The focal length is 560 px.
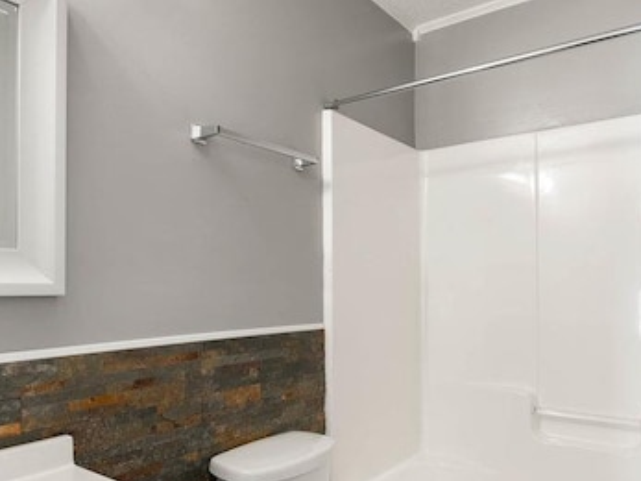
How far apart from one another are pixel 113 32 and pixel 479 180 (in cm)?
177

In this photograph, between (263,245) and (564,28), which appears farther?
(564,28)

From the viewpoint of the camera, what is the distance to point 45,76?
1.23 m

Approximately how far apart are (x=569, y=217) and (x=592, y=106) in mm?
469

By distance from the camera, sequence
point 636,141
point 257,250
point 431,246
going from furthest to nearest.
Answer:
point 431,246 → point 636,141 → point 257,250

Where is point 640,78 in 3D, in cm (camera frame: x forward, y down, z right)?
(237, -63, 126)

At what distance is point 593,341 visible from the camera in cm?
234

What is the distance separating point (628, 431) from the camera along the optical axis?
7.39ft

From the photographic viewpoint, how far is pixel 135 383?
54.9 inches

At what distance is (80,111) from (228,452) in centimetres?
103

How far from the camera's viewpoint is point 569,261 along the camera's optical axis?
2.42 meters

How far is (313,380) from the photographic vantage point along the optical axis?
2.05 meters

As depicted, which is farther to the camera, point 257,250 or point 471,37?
point 471,37

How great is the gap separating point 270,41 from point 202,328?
3.34ft

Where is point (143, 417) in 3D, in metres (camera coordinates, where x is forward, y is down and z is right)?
(1.41, 0.46, -0.47)

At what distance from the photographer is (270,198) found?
6.27 feet

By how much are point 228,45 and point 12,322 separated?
107cm

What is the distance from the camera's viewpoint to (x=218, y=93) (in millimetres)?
1730

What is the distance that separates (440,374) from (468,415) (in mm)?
218

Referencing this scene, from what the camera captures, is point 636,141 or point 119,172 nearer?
point 119,172

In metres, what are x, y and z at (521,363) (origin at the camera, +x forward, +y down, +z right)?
(2.48, 0.54, 0.87)

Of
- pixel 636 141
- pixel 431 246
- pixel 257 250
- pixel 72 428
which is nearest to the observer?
pixel 72 428

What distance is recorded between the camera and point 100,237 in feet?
4.43
